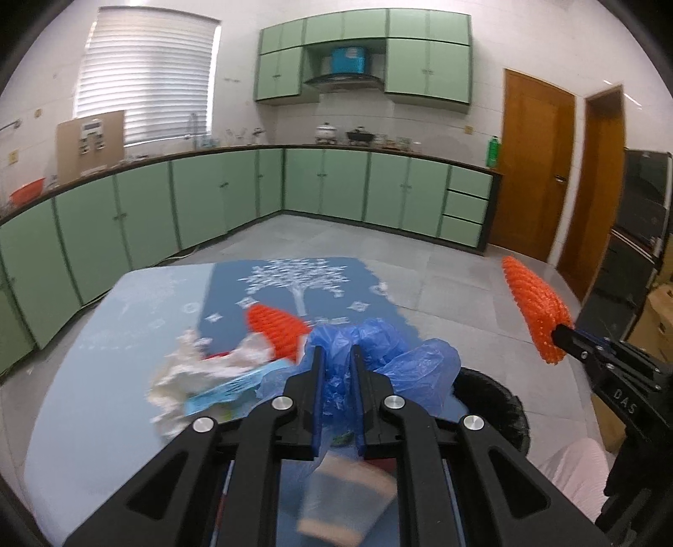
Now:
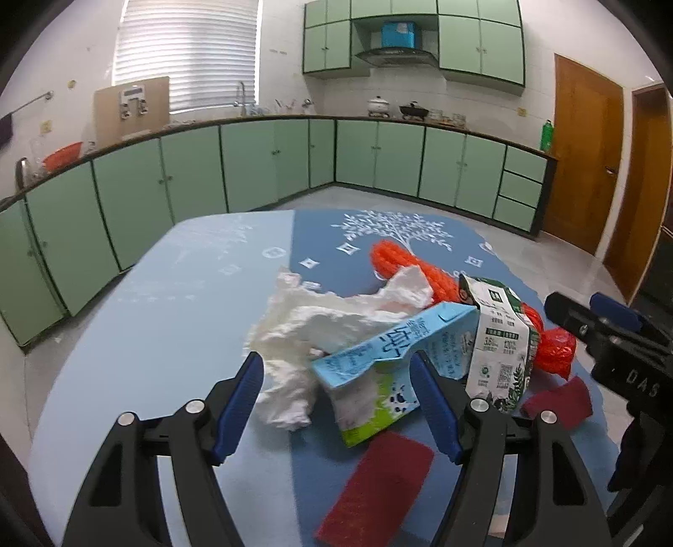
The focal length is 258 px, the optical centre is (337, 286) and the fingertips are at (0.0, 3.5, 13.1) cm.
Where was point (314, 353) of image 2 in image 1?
[188, 393]
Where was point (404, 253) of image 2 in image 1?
[269, 315]
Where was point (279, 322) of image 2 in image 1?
[165, 375]
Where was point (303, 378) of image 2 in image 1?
[181, 409]
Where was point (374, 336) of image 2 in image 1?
[220, 384]
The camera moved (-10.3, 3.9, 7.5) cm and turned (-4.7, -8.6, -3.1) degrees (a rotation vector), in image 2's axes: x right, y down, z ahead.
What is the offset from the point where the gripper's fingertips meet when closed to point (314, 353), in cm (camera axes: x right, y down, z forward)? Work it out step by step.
In image 1: (188, 393)
Lens distortion: too large to triangulate
Depth by eye ≈ 15.1 cm
Right of the camera = (x − centre x) × depth / focal length = (314 − 337) × 15.1 / 258 = -1.3 cm
Down from the camera = (y − centre y) × depth / focal length = (353 − 286) × 15.1 / 258 = 3.9 cm
Offset = (right, down, depth) − fingertips = (-1.3, 3.9, 15.1) − (0.0, 3.5, 13.1) = (-1.3, 0.4, 2.0) cm
Would closing now pinch that exact spot? no
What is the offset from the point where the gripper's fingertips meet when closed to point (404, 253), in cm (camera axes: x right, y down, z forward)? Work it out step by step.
In image 1: (269, 315)
Lens distortion: small
Without the rotation = (269, 315) rotated by (4.7, 8.6, 3.1) degrees = (309, 291)
Parallax in x = 309 − 404 = -95 px
Pixels from centre = 309 − 337 = -28 px
Depth = (focal length × move right − pixels from centre × move ahead) / parallax = (258 × (-10.3) − (-28) × 7.5) / (-95) = (-2657.4 − (-210)) / (-95) = -2447.4 / (-95) = 25.8 cm
Right of the camera ≈ 7.0 cm
Down from the camera ≈ -3.3 cm
Offset = (right, down, depth) − fingertips = (7.0, -3.3, 25.8) − (0.0, 3.5, 13.1) = (7.0, -6.8, 12.7) cm
Would closing now pinch that exact spot? no
